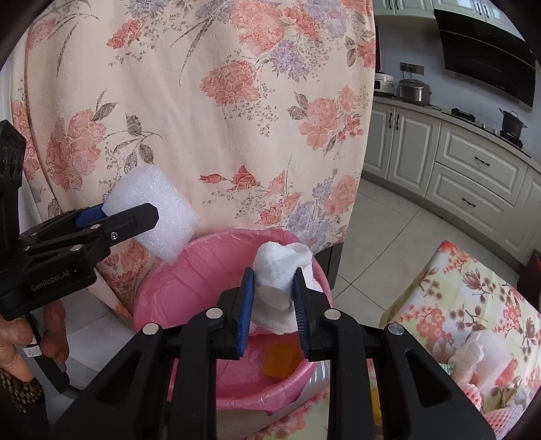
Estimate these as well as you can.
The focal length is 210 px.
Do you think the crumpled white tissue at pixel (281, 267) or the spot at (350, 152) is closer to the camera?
crumpled white tissue at pixel (281, 267)

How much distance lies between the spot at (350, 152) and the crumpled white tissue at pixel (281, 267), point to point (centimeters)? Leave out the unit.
44.6

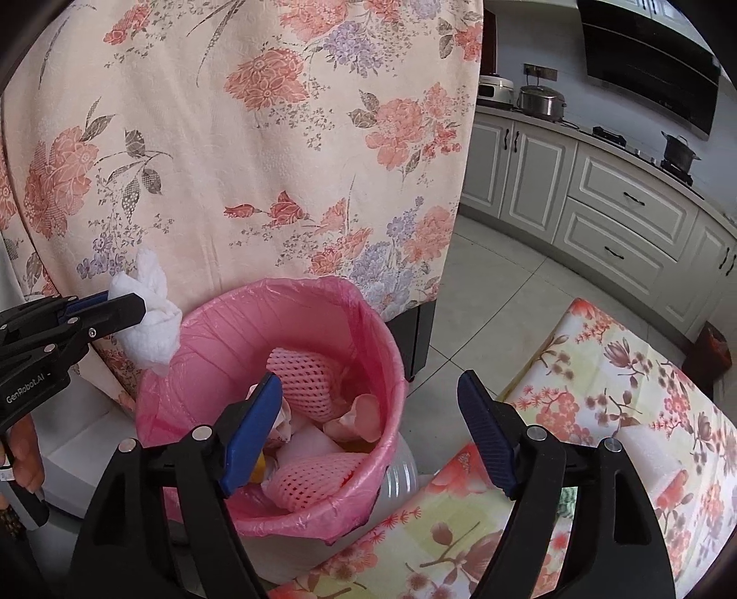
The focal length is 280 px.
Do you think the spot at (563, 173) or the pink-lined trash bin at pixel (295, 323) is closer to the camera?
pink-lined trash bin at pixel (295, 323)

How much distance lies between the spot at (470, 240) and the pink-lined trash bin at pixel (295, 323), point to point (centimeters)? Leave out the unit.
151.9

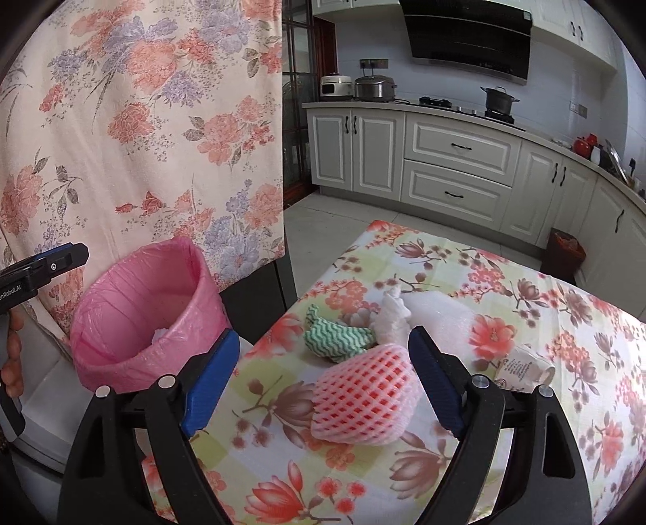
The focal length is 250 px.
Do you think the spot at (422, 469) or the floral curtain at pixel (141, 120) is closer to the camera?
spot at (422, 469)

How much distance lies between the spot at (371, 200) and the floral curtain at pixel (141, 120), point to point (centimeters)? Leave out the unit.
168.5

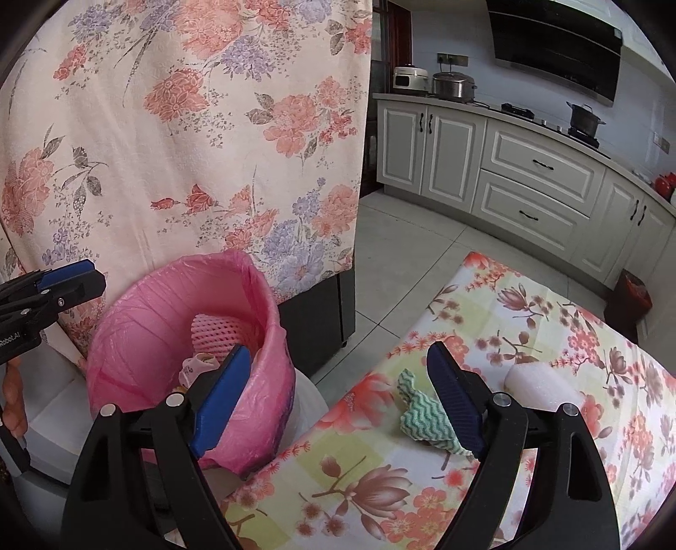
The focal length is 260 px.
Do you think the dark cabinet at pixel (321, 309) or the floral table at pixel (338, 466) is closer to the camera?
floral table

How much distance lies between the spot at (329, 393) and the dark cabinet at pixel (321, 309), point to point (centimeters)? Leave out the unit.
32.6

